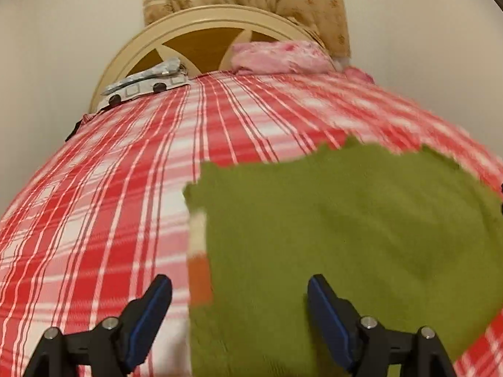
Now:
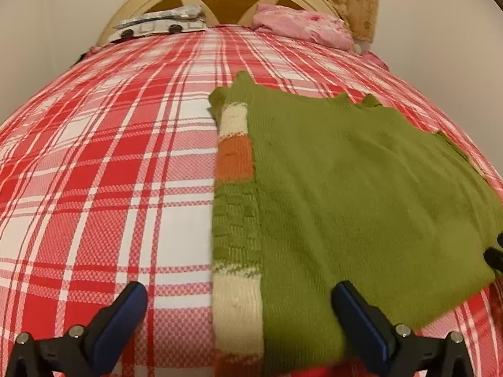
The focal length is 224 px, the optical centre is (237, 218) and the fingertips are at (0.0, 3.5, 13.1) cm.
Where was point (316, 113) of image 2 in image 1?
[290, 188]
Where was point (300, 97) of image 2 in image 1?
[275, 165]
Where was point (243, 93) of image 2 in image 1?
[208, 189]
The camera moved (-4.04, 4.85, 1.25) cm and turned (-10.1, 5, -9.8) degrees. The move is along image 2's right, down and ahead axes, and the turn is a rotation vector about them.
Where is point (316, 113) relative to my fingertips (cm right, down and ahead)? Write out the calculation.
In image 1: (290, 188)
Lens distortion: too large to triangulate
Estimated depth: about 19.9 cm
Right of the camera: about 8.0 cm
Down from the camera: about -10.7 cm
Offset = (right, down, depth) - fingertips = (8.0, -10.7, 19.9) - (0.0, 3.5, 13.1) = (8.0, -14.2, 6.8) cm
Would closing now pinch that exact spot? no
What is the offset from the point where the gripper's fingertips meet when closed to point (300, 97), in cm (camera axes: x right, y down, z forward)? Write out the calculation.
In image 1: (275, 165)
Lens distortion: too large to triangulate
Estimated depth: about 25.0 cm
Right of the camera: about 8.1 cm
Down from the camera: about -15.6 cm
Offset = (right, down, depth) - fingertips = (8.1, -15.6, 25.0) - (0.0, 3.5, 13.1) = (8.1, -19.1, 11.9) cm
Would closing now pinch that exact spot? no
